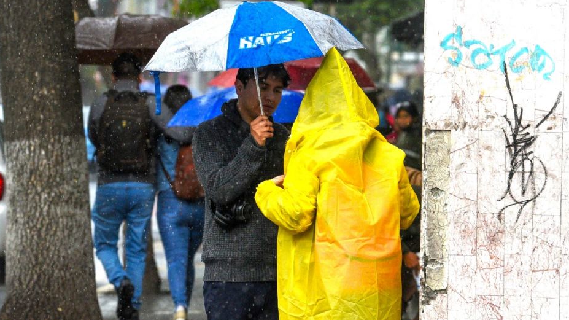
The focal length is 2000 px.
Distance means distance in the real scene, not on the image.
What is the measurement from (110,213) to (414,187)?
3.53 metres

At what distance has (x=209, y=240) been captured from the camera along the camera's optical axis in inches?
363

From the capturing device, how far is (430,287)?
8.23m

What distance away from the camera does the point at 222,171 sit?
29.2 ft

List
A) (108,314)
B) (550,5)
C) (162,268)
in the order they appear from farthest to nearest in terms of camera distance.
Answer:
(162,268)
(108,314)
(550,5)

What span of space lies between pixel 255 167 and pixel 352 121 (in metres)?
0.68

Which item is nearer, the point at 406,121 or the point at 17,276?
the point at 17,276

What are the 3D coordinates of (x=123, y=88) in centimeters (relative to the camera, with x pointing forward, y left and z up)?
(1583, 127, 56)

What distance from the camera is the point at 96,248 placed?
16.0 meters

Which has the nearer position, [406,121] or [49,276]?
[49,276]

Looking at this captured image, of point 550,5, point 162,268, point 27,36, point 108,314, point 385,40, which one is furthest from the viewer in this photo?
point 385,40

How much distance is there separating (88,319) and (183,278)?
6.10 ft

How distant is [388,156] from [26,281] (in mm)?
5957

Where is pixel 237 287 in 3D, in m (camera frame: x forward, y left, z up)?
(9.01, 0.21, -0.57)

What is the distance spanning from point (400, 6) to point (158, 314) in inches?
1270

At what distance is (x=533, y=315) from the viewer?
812cm

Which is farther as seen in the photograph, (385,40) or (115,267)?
(385,40)

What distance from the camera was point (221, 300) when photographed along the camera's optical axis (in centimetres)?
902

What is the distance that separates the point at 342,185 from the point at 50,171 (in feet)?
19.9

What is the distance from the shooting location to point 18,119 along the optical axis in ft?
45.2

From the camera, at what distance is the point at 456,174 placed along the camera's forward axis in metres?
8.06

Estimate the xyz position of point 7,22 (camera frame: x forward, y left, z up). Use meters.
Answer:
(13.64, 1.89, 0.94)

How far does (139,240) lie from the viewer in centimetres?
1604
